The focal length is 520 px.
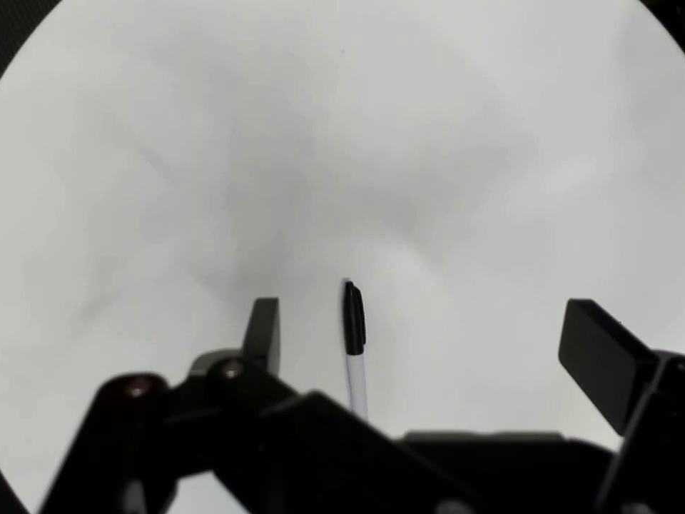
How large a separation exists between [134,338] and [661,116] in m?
0.411

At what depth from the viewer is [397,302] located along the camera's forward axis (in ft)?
1.292

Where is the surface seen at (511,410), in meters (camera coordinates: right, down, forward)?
(0.130, 0.119, 0.411)

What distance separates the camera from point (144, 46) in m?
0.351

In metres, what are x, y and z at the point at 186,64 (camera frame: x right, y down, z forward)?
(-0.107, -0.132, 0.355)

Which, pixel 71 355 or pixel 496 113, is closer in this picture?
pixel 496 113

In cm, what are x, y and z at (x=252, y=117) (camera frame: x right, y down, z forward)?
(-6.3, -9.8, 36.4)

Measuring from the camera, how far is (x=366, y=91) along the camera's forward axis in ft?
1.188

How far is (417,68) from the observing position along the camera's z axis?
360 mm

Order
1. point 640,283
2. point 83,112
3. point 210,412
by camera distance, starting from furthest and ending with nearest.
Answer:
1. point 640,283
2. point 83,112
3. point 210,412

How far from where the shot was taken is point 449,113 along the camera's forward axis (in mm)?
367

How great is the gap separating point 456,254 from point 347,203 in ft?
0.289

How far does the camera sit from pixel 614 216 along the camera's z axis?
384 mm

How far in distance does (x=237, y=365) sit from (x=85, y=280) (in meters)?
0.318

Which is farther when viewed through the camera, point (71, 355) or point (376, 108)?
point (71, 355)

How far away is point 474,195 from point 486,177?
15mm

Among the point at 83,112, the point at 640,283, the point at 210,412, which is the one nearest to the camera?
the point at 210,412

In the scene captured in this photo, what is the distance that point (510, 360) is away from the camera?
0.403 metres

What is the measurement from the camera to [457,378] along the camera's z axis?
15.97 inches

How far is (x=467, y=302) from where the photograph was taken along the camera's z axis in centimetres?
39.5

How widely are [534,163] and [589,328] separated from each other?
0.255 m

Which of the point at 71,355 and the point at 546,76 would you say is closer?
the point at 546,76

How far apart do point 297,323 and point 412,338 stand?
87 millimetres
